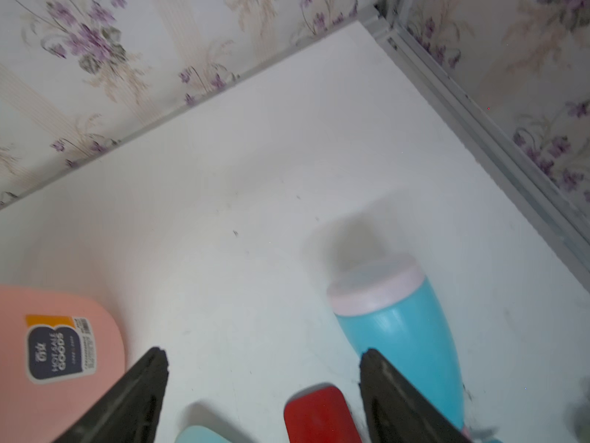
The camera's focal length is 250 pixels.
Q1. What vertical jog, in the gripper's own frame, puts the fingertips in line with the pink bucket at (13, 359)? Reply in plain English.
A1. Shift 7.2cm down.

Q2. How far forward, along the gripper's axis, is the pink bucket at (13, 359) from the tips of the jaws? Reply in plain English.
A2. Approximately 5.1cm.

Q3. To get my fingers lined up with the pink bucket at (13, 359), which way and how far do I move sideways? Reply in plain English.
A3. About 17.4cm left.

